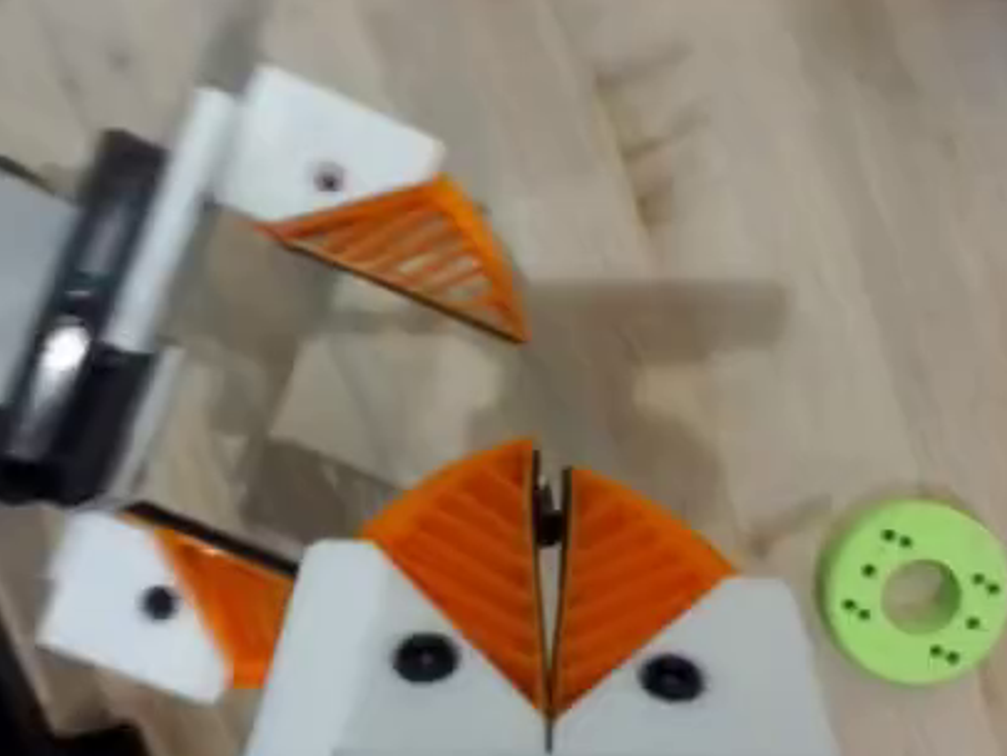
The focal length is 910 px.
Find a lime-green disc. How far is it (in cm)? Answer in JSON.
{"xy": [913, 530], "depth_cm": 42.6}
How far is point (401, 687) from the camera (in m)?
0.135
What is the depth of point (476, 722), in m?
0.130
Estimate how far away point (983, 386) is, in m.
0.437
